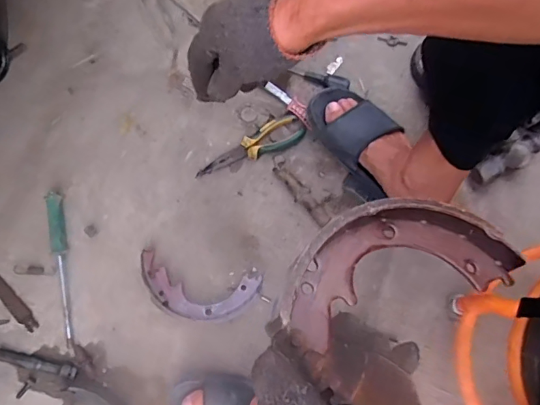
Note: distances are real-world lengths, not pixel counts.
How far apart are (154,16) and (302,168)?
38.2cm

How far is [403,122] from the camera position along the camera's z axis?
2.685 feet

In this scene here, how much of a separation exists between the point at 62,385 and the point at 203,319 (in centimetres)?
24.8

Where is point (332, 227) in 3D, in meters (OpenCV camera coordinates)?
(0.042, 0.017, 0.316)

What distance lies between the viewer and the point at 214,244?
2.522ft

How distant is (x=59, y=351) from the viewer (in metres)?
0.729

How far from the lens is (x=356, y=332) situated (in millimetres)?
311

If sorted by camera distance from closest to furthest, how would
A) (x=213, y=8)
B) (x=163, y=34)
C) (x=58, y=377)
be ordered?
1. (x=213, y=8)
2. (x=58, y=377)
3. (x=163, y=34)

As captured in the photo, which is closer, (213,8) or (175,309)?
(213,8)

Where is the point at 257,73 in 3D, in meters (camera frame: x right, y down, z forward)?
(-0.012, -0.116, 0.419)

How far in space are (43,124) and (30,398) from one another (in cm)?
45.5

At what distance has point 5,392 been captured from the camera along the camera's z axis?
70.6cm

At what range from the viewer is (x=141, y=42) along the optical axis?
32.26 inches

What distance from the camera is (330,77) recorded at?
32.13 inches

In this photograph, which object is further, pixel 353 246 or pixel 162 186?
pixel 162 186

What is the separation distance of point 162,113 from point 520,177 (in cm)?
62.7

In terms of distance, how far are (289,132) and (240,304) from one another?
307mm

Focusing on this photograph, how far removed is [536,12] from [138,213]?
2.013ft

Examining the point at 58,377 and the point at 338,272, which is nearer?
the point at 338,272

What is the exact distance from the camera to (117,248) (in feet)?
2.477

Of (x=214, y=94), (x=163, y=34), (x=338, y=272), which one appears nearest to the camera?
(x=338, y=272)

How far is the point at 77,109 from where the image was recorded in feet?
2.637

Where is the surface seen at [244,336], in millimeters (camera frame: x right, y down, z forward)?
(-42, 216, 736)
